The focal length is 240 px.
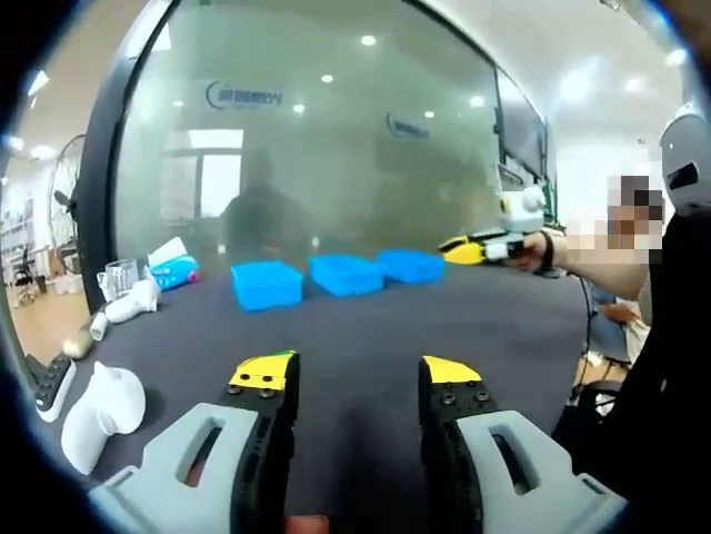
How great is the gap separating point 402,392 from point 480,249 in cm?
23.7

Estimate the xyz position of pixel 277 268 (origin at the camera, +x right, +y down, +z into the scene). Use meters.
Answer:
(-0.191, 0.022, 0.500)

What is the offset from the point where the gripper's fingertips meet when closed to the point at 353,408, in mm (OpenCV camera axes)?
(-6, 81, 52)

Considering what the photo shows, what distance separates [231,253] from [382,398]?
57.7cm

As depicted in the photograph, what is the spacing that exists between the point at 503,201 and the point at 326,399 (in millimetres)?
378

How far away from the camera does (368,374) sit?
22.8 cm

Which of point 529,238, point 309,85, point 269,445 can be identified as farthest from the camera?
point 309,85

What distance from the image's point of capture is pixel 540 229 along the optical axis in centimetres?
29.9

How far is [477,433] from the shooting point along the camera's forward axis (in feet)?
0.171

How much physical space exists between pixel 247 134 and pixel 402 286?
0.594 m

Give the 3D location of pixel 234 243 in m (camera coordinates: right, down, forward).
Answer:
(-0.360, -0.044, 0.593)

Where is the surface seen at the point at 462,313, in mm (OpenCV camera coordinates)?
(175, 96, 382)

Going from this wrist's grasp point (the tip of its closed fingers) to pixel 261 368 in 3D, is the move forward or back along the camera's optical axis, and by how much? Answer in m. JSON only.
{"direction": "back", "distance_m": 0.039}

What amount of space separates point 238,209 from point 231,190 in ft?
0.189

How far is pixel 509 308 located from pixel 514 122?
773mm

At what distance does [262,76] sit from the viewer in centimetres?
51.4

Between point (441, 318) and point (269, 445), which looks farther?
point (441, 318)

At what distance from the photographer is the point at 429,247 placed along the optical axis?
3.329 ft

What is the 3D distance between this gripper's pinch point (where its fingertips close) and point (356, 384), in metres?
0.115

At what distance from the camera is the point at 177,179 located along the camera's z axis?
1.517 feet

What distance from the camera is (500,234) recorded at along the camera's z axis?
363mm

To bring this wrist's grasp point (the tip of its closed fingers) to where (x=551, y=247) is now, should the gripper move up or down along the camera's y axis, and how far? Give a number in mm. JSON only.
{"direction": "up", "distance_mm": 69}

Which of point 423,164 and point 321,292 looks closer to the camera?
point 321,292

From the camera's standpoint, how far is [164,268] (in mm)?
404

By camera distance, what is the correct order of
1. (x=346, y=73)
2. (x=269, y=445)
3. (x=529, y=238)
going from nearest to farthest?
(x=269, y=445)
(x=529, y=238)
(x=346, y=73)

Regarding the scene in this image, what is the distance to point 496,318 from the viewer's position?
1.138 ft
